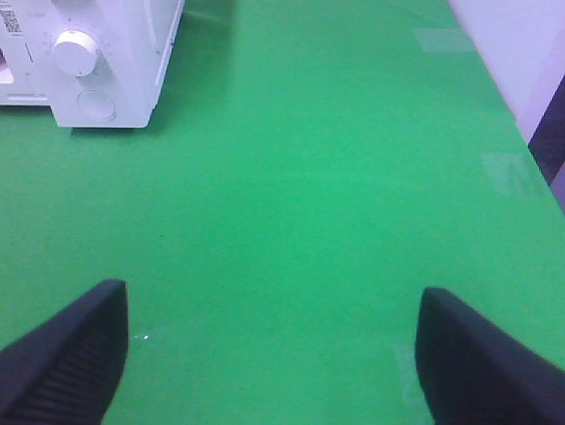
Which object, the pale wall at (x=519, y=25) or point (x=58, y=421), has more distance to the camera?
pale wall at (x=519, y=25)
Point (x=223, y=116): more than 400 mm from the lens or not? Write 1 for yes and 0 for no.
1
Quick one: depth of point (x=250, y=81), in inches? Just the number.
22.9
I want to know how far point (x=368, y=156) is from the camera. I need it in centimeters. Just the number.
50.5
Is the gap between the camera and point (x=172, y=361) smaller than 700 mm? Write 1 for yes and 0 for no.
1
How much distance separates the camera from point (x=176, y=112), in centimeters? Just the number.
54.5
